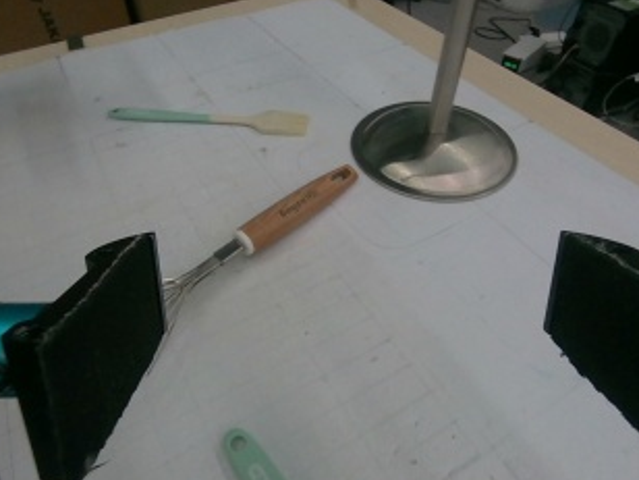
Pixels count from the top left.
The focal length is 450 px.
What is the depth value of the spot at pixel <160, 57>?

536 mm.

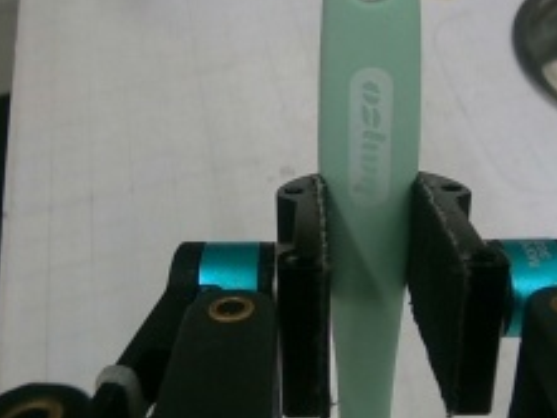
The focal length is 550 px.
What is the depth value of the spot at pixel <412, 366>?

246 mm.

